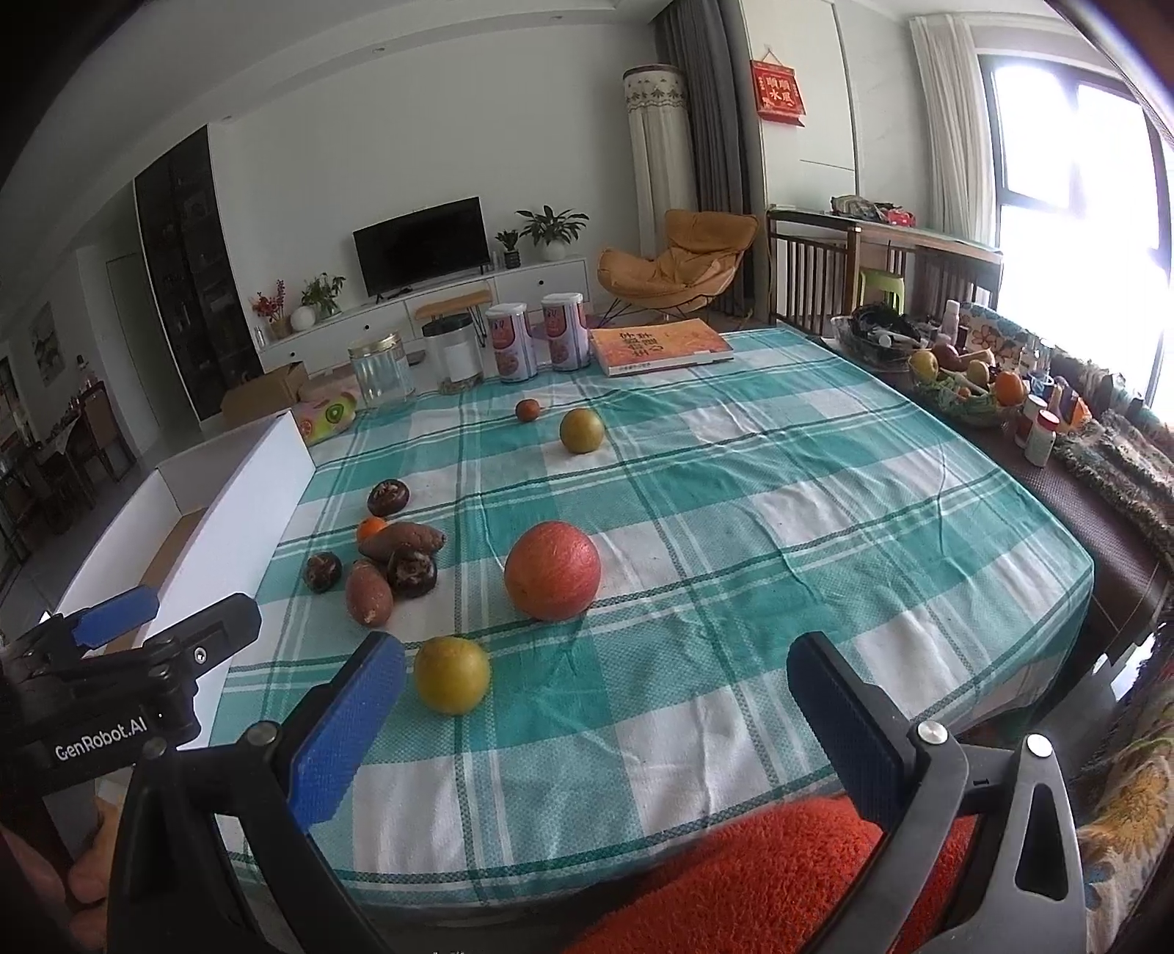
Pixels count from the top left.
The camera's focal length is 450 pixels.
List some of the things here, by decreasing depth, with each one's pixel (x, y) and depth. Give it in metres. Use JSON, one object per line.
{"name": "green potted plant", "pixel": [556, 232], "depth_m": 2.554}
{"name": "green potted plant", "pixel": [508, 238], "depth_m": 2.548}
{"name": "black flat-screen television", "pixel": [397, 254], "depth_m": 2.452}
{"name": "green potted plant", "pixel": [321, 293], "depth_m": 2.425}
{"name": "orange lounge chair", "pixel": [703, 256], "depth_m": 2.075}
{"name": "orange book", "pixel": [624, 351], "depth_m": 0.680}
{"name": "white pink can", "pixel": [515, 358], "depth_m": 0.667}
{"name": "white pink can", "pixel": [566, 329], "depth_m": 0.658}
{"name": "yellow-green round fruit", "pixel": [924, 364], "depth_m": 0.655}
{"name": "clear glass jar", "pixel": [380, 365], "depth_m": 0.636}
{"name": "yellow-green round fruit", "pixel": [582, 431], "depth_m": 0.481}
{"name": "dark brown mushroom", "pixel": [388, 497], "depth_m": 0.444}
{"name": "sweet potato", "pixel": [380, 547], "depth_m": 0.370}
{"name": "dark brown mushroom", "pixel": [412, 573], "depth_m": 0.349}
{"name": "red pomegranate", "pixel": [552, 573], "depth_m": 0.286}
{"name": "yellow-green round fruit", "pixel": [452, 674], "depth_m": 0.249}

